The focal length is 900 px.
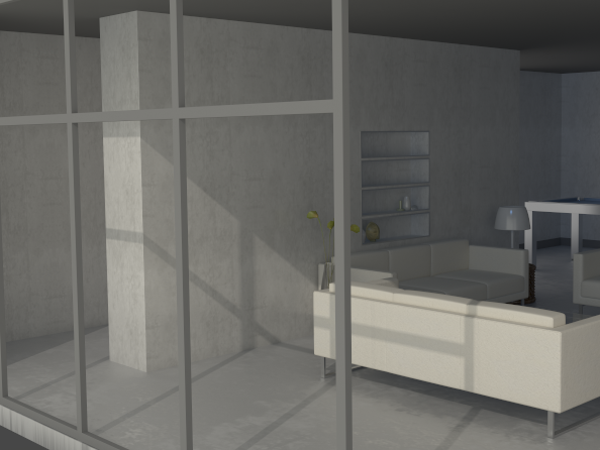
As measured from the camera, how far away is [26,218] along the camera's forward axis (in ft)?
24.2

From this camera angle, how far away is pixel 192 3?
5772mm

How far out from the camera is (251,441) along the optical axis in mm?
4848

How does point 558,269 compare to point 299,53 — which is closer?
point 299,53

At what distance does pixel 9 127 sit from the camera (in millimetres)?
7230

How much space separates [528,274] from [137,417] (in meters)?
4.60

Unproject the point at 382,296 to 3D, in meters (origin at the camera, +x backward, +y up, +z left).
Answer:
(-5.69, -0.45, -0.52)

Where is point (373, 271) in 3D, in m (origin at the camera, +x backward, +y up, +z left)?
(-6.91, -0.36, -0.57)

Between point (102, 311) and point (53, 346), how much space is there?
829mm

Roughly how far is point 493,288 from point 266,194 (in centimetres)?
220

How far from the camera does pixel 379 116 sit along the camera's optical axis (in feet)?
25.6

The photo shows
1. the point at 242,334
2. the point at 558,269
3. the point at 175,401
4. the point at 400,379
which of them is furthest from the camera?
the point at 558,269

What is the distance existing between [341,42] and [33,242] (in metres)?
4.87

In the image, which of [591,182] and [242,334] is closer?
[242,334]

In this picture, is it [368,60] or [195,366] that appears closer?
[195,366]

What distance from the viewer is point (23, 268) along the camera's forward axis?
24.3 feet

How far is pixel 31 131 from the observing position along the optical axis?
736 centimetres

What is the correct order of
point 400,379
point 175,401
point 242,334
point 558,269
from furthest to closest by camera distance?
point 558,269 > point 242,334 > point 400,379 > point 175,401

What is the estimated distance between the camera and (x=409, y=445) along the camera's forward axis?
4.74m

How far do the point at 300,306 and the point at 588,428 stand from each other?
286cm

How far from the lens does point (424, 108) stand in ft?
27.0

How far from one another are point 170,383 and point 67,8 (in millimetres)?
2588

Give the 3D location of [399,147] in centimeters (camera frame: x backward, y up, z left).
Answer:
(-833, 72, -93)
